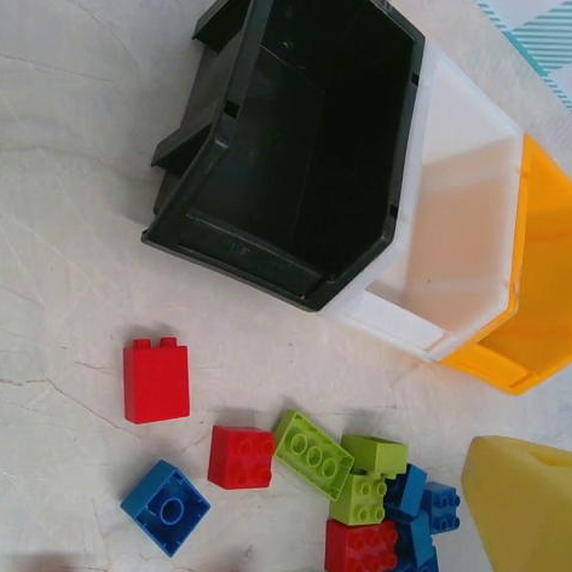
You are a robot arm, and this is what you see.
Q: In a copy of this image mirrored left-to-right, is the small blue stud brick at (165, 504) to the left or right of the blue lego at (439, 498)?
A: right
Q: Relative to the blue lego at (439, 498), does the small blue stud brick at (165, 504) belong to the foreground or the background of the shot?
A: the foreground
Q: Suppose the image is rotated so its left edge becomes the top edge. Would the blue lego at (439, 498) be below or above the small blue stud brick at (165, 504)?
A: below
